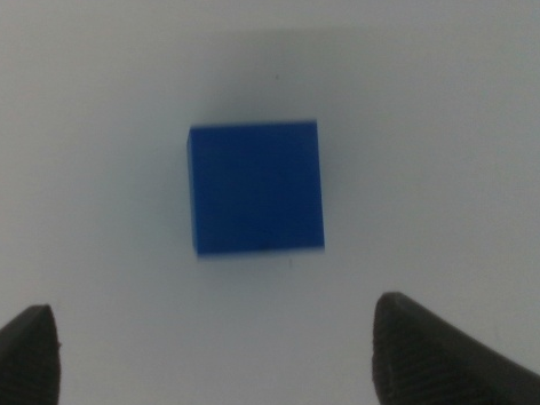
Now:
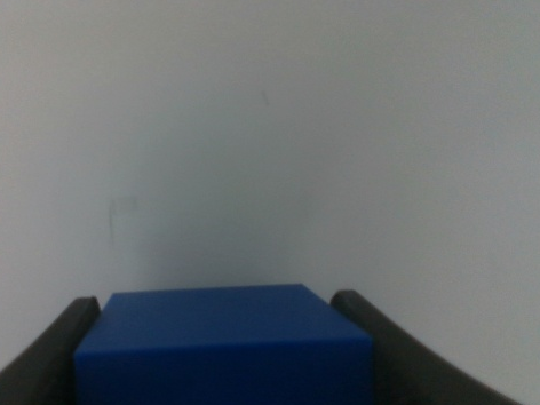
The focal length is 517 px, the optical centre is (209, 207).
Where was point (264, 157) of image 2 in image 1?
[283, 119]
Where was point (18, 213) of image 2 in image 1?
[134, 149]
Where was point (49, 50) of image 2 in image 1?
[156, 54]
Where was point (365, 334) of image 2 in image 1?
on the gripper
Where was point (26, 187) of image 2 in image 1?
[139, 134]
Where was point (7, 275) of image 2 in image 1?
[125, 187]
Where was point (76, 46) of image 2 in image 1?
[171, 51]
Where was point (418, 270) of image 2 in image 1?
[380, 192]
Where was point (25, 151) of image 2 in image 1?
[140, 112]
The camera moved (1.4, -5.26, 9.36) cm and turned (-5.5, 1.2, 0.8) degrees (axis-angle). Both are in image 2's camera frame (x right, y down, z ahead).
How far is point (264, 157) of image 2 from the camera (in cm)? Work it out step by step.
In image 1: (283, 119)
Lens distortion: small
With the camera's turn undone = (283, 119) rotated by (5.5, -1.2, -0.8) degrees = (272, 66)
Shift in y = 66 - 157 = -91 px
Pixels from centre = 66 - 207 = -141 px
Depth = (focal length × move down - pixels from centre × move ahead) / shift = (517 × (-5.26) - (-141) × 9.36) / (-91) = (-2719.42 - (-1319.76)) / (-91) = -1399.66 / (-91) = 15.4 cm
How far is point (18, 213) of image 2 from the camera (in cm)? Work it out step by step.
In image 1: (134, 149)
Lens distortion: small
With the camera's turn undone = (134, 149) rotated by (5.5, -1.2, -0.8) degrees = (120, 99)
Shift in y = 99 - 213 = -114 px
Pixels from centre = 99 - 207 = -108 px
Depth = (focal length × move down - pixels from centre × move ahead) / shift = (517 × (-5.26) - (-108) × 9.36) / (-114) = (-2719.42 - (-1010.88)) / (-114) = -1708.54 / (-114) = 15.0 cm
